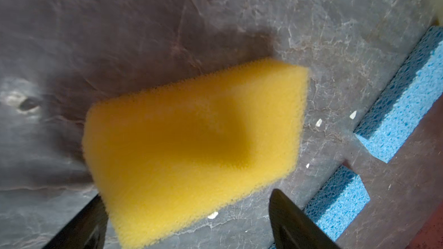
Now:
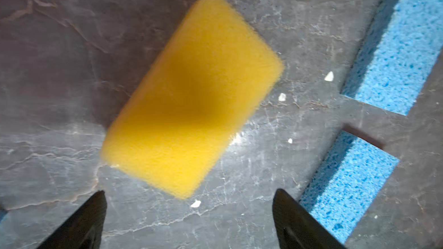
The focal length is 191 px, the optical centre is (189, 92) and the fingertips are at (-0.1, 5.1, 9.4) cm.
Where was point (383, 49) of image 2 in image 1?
[399, 103]
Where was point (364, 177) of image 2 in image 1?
[347, 210]
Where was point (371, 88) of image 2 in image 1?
[381, 134]
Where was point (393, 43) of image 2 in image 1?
[405, 100]
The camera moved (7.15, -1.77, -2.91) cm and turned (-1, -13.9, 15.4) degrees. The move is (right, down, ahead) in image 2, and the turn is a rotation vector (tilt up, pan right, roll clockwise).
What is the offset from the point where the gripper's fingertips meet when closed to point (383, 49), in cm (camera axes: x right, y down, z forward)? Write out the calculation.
Same point in image 1: (399, 103)
Lens distortion: small
With the camera's turn undone = (399, 103) rotated by (1, 13.9, -15.4) degrees = (535, 16)
Disparity in x = 535 - 383 = 152 px
Pixels from centre = 535 - 189 = 346 px
Depth = (focal length * move right - pixels from centre * move ahead) / disparity = (191 * 7.15 - 346 * (-2.91)) / 152 = (1365.65 - (-1006.86)) / 152 = 2372.51 / 152 = 15.6 cm
Right of the camera ~ 15.9 cm
Down from the camera ~ -3.3 cm
From the fingertips = (right, down, depth) - fingertips = (15.9, -3.3, 15.6) - (-0.1, 5.1, 9.4) = (16.0, -8.4, 6.2) cm
Between the fingers? no
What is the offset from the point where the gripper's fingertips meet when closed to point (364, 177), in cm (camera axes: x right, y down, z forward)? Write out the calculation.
Same point in image 1: (347, 210)
Lens distortion: small
With the camera's turn undone = (347, 210) rotated by (1, 13.9, -15.4) degrees = (482, 175)
Disparity in x = 482 - 364 = 118 px
Pixels from centre = 482 - 189 = 293 px
Depth = (focal length * move right - pixels from centre * move ahead) / disparity = (191 * 7.15 - 293 * (-2.91)) / 118 = (1365.65 - (-852.63)) / 118 = 2218.28 / 118 = 18.8 cm
Right of the camera ~ 17.3 cm
Down from the camera ~ 7.8 cm
From the fingertips = (right, down, depth) - fingertips = (17.3, 7.8, 18.8) - (-0.1, 5.1, 9.4) = (17.4, 2.7, 9.4) cm
Between the fingers? no
